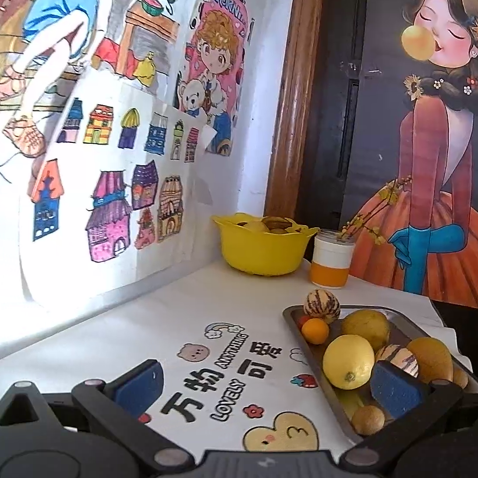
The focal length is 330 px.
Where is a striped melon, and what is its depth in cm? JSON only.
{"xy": [321, 303], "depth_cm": 44.2}
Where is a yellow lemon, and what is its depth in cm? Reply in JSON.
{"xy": [348, 359], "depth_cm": 30.3}
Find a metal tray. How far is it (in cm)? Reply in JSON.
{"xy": [404, 331], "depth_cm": 46.6}
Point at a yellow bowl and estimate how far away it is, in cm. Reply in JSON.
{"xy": [250, 252], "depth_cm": 60.3}
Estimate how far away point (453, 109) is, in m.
0.769
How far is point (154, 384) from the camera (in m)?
0.133
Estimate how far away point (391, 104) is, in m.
0.811
